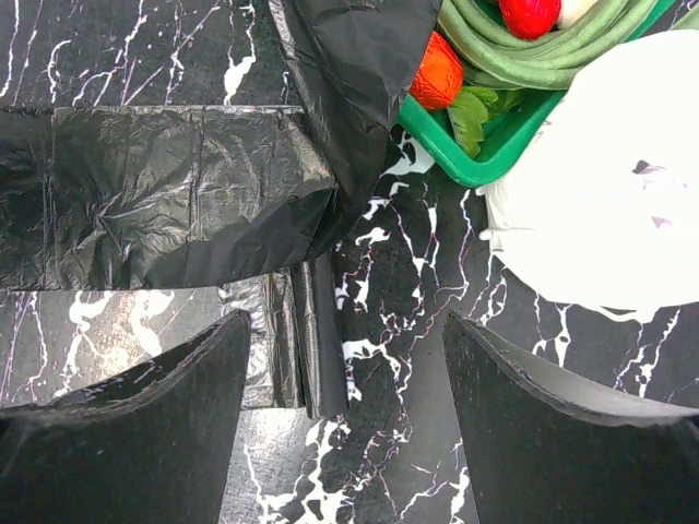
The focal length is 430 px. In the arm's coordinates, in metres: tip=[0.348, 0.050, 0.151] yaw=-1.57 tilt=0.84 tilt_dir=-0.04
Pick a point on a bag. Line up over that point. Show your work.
Bag: at (593, 215)
Spot straight below the gripper: (342, 288)
Gap right in the image ~ 0.118 m
Gap up in the image ~ 0.041 m
Image right, in the arm's axes = (cos(yaw), sin(yaw)) = (cos(-1.57), sin(-1.57)) = (0.001, -1.000)
Image up, in the arm's axes = (-sin(yaw), cos(yaw)) = (1.000, 0.001)
Move = gap right * image right + gap up * image up = 0.118 * (0.001, -1.000) + 0.041 * (1.000, 0.001) = (0.041, -0.118) m
Target = tip + move = (0.348, 0.050) + (0.041, -0.118) = (0.389, -0.068) m
Length of the move = sqrt(0.041**2 + (-0.118)**2) = 0.125 m
Lined up to begin with (within 0.02 m)? 0.125 >= 0.02, so no
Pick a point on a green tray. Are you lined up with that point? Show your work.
Green tray: at (510, 131)
Spot straight below the gripper: (342, 288)
Gap right in the image ~ 0.091 m
Gap up in the image ~ 0.090 m
Image right, in the arm's axes = (cos(yaw), sin(yaw)) = (cos(-1.57), sin(-1.57)) = (0.001, -1.000)
Image up, in the arm's axes = (-sin(yaw), cos(yaw)) = (1.000, 0.001)
Move = gap right * image right + gap up * image up = 0.091 * (0.001, -1.000) + 0.090 * (1.000, 0.001) = (0.090, -0.091) m
Target = tip + move = (0.348, 0.050) + (0.090, -0.091) = (0.438, -0.041) m
Length of the move = sqrt(0.090**2 + (-0.091)**2) = 0.128 m
Lined up (within 0.02 m)? 0.128 >= 0.02, so no
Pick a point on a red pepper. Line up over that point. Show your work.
Red pepper: at (438, 82)
Spot straight below the gripper: (342, 288)
Gap right in the image ~ 0.052 m
Gap up in the image ~ 0.116 m
Image right, in the arm's axes = (cos(yaw), sin(yaw)) = (cos(-1.57), sin(-1.57)) = (0.001, -1.000)
Image up, in the arm's axes = (-sin(yaw), cos(yaw)) = (1.000, 0.001)
Move = gap right * image right + gap up * image up = 0.052 * (0.001, -1.000) + 0.116 * (1.000, 0.001) = (0.116, -0.052) m
Target = tip + move = (0.348, 0.050) + (0.116, -0.052) = (0.464, -0.002) m
Length of the move = sqrt(0.116**2 + (-0.052)**2) = 0.127 m
Lined up to begin with (within 0.02 m)? 0.127 >= 0.02, so no
